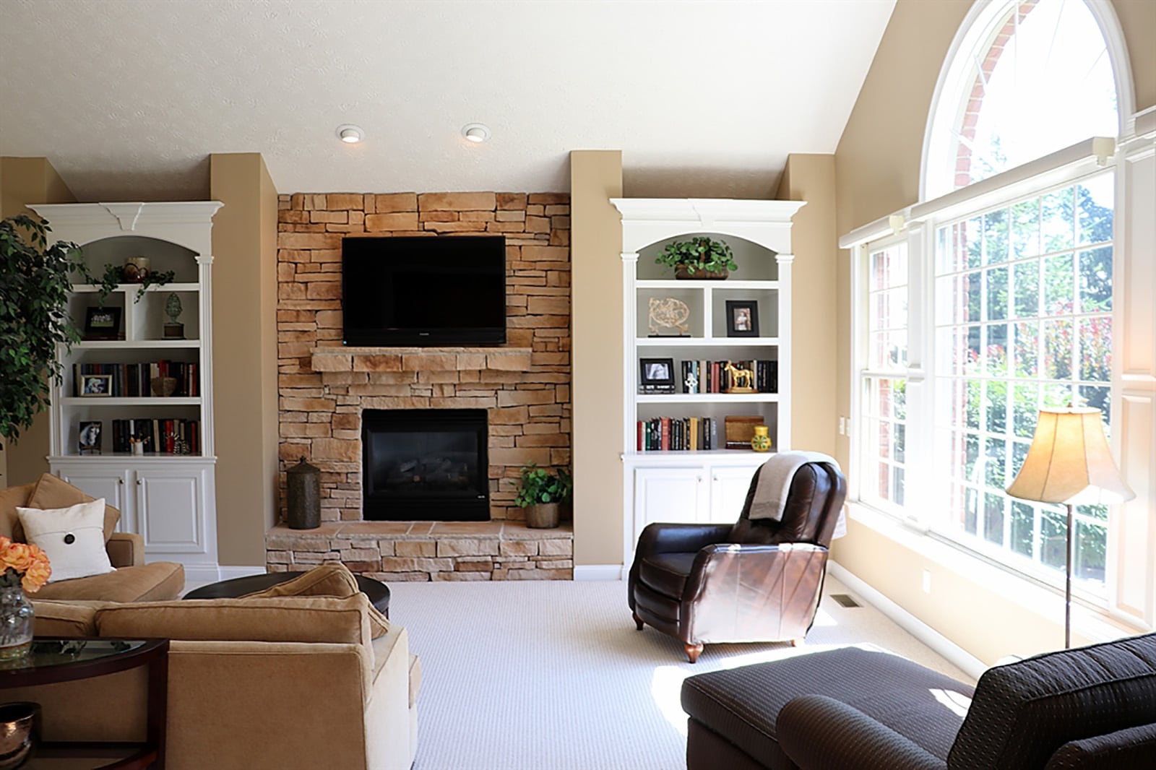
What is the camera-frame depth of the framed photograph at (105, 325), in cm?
553.9
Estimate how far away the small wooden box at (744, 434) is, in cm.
552.3
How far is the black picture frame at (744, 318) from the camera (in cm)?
553.9
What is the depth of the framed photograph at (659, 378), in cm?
550.0
